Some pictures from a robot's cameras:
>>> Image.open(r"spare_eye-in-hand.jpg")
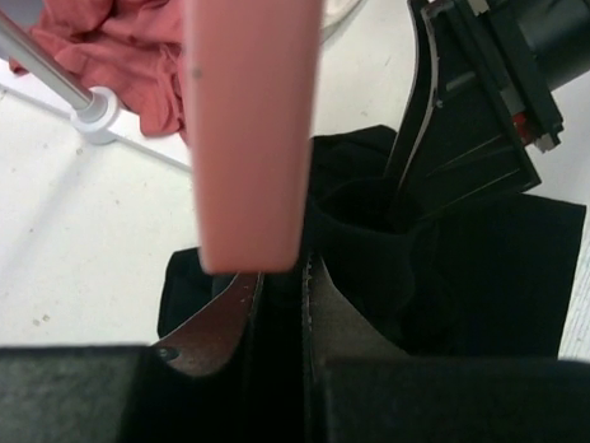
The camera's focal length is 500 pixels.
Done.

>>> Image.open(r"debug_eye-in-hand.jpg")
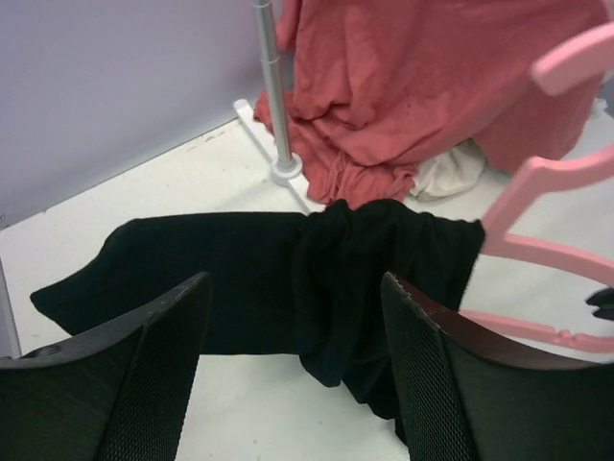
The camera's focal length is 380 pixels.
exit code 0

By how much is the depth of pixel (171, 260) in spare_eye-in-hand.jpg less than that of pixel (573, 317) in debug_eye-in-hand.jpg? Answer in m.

0.077 meters

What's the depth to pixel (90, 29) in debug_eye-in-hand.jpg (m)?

about 0.525 meters

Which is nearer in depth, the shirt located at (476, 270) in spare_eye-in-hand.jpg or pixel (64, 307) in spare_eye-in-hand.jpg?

the shirt located at (476, 270) in spare_eye-in-hand.jpg

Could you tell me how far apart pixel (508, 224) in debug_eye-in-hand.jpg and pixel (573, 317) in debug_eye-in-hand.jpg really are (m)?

about 0.478 meters

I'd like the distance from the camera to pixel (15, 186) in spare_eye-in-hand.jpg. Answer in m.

about 0.564 meters

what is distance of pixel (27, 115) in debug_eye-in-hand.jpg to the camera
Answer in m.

about 0.578 meters

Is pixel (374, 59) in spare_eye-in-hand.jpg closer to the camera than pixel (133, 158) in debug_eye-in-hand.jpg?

yep

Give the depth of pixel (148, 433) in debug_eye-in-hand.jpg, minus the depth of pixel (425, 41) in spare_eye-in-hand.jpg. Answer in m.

-0.183 meters

